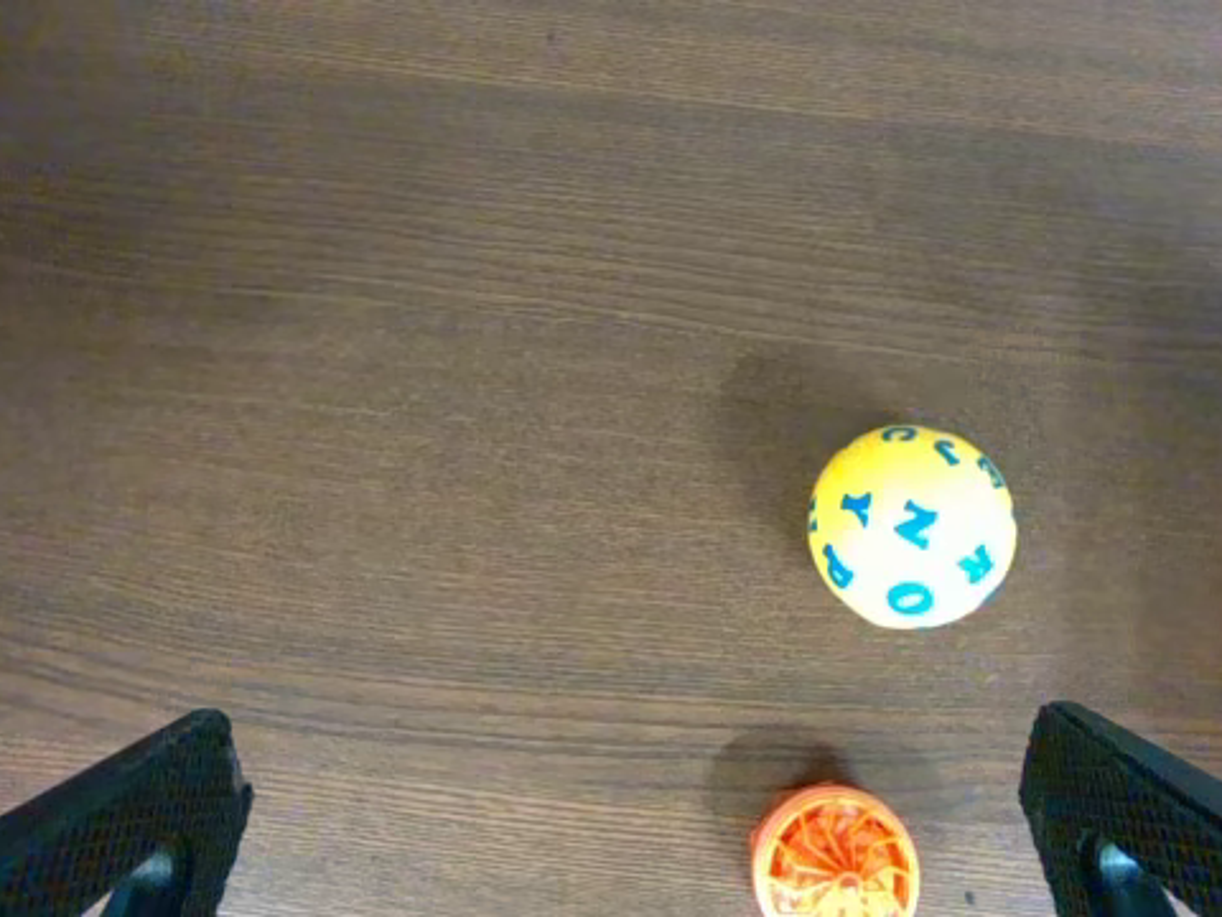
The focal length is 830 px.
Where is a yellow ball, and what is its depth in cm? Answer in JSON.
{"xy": [912, 531], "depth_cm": 24.5}
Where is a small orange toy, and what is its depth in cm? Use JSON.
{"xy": [833, 852], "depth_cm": 25.8}
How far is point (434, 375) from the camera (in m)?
0.32
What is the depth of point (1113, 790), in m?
0.08
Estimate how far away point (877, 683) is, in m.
0.30
